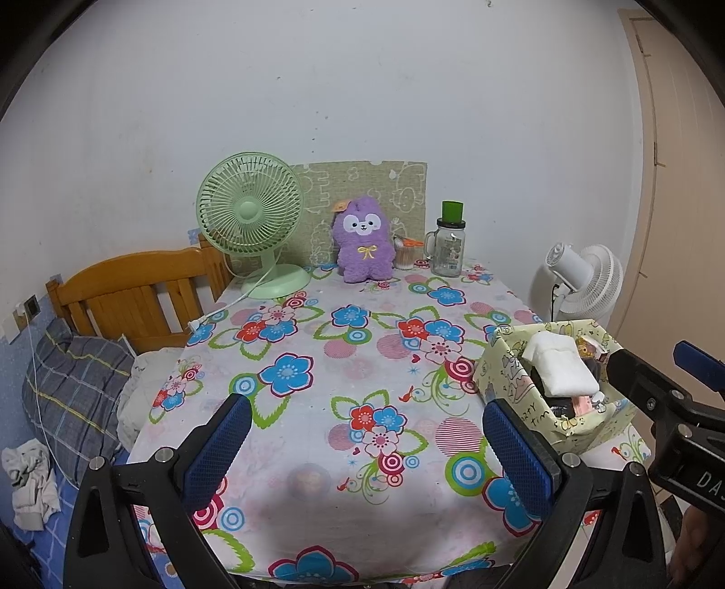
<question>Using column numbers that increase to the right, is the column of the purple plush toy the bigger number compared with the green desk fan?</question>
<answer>yes</answer>
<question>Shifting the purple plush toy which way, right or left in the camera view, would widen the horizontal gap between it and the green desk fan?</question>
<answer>right</answer>
